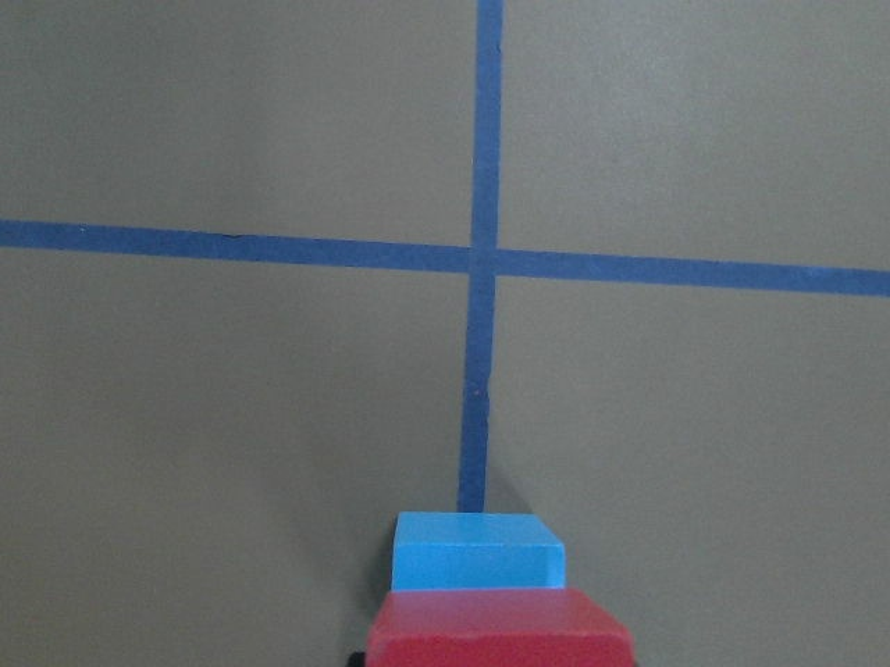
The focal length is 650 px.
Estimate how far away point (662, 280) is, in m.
0.240
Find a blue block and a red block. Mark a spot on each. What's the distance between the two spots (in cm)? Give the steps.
Blue block: at (447, 549), depth ≈ 17.8 cm
Red block: at (530, 626), depth ≈ 13.8 cm
Offset across the image ≈ 1.8 cm
Depth offset = 17.8 − 13.8 = 4.0 cm
Total distance = √(offset across the image² + depth offset²) = √(1.8² + 4.0²) = 4.4 cm
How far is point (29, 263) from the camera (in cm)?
23.4
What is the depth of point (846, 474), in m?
0.236
